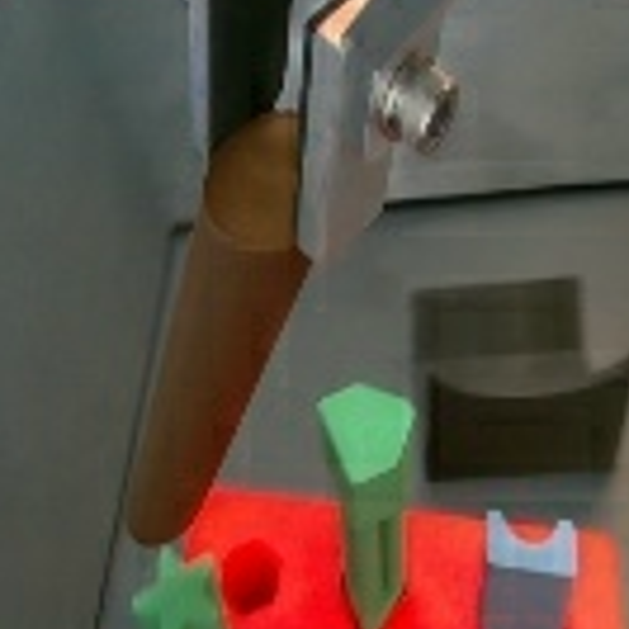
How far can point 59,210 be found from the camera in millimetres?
567

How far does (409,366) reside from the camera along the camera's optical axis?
0.560 metres

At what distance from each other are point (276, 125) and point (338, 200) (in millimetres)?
33

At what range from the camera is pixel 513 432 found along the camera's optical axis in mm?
474

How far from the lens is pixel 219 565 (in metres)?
0.413

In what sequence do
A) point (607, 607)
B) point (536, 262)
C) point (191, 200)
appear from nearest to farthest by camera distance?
point (607, 607) < point (536, 262) < point (191, 200)

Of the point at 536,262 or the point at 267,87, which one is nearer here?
the point at 267,87

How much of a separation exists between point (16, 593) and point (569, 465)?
347 mm

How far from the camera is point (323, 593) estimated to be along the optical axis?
1.309ft

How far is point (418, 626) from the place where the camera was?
385 millimetres

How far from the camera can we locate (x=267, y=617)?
1.290 ft

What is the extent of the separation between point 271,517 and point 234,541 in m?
0.024

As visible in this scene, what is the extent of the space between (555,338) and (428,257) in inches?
4.86

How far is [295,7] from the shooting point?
672 mm

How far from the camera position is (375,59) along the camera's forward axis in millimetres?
108

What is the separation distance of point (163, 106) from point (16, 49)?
135 millimetres

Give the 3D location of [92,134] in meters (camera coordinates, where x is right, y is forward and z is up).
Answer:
(-0.196, 0.636, 0.119)

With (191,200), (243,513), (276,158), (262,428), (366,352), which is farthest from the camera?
(191,200)

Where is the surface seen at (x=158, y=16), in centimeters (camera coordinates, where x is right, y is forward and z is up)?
(-14.6, 68.1, 20.9)

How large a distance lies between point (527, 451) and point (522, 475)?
0.058ft

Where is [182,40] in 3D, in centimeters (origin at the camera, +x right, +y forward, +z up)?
(-12.3, 67.8, 19.1)

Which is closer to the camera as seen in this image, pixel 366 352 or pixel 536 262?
pixel 366 352
